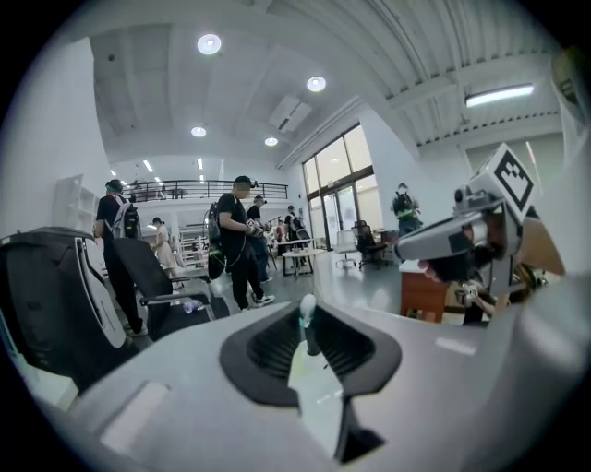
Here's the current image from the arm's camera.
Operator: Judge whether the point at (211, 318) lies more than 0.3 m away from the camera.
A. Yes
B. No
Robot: A. Yes
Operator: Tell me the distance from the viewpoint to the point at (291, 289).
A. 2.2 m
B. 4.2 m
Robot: A. 2.2 m
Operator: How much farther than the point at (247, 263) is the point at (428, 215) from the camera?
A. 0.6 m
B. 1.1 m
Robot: B. 1.1 m
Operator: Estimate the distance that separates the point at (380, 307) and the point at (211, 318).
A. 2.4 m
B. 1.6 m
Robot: B. 1.6 m
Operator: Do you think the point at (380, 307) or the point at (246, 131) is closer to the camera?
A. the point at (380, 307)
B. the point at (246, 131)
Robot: A. the point at (380, 307)
